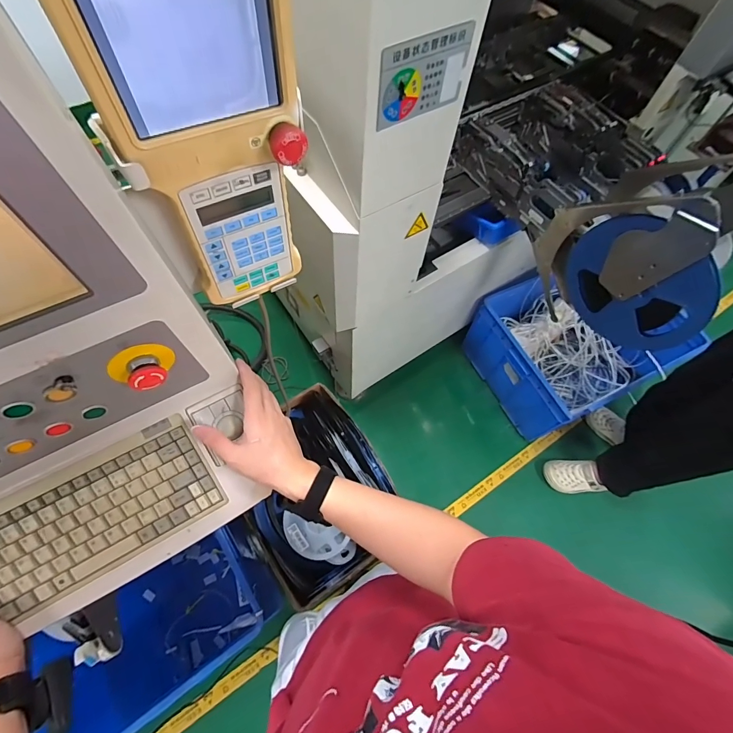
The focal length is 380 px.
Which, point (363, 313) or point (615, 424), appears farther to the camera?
point (615, 424)

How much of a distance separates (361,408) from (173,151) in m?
1.31

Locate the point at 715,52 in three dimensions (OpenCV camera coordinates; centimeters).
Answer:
(84.2, -75.8, 92.0)

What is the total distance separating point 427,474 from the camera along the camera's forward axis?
151.5 cm

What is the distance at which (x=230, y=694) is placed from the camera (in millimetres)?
1163

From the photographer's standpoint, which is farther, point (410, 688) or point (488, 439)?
point (488, 439)

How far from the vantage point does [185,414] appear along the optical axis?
18.30 inches

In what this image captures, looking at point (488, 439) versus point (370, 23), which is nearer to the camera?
point (370, 23)

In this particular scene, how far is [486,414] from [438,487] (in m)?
0.41

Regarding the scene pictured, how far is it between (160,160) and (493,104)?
1.15 m

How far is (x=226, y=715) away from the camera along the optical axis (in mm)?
1101

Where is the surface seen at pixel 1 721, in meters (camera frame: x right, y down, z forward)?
(-0.339, 0.330, 0.354)

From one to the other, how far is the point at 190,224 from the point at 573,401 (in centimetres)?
161.3

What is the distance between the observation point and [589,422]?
1543 mm

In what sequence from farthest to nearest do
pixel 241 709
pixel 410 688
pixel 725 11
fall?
pixel 241 709 > pixel 725 11 > pixel 410 688

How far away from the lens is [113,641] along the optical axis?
0.60 meters

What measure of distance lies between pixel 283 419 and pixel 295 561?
686mm

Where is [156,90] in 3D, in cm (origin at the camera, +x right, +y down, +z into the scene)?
(-13.5, -17.7, 24.5)

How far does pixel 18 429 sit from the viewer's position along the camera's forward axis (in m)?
0.36

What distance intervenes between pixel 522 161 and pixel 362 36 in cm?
68.8

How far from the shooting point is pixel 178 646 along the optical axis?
117.9 centimetres

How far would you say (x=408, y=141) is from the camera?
0.60 meters

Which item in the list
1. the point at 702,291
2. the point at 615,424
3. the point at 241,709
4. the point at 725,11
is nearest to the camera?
the point at 702,291
